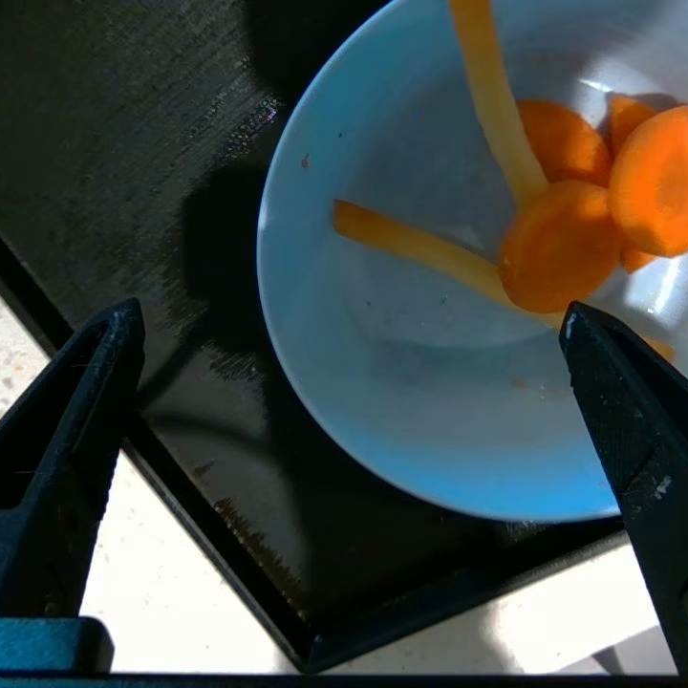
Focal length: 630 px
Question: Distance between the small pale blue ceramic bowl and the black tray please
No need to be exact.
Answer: The actual distance between the small pale blue ceramic bowl and the black tray is close to 134 millimeters.

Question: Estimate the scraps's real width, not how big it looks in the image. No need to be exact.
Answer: The real-world width of the scraps is close to 28 millimeters.

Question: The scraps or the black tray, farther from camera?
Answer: Of the scraps and the black tray, the one sitting further away is the black tray.

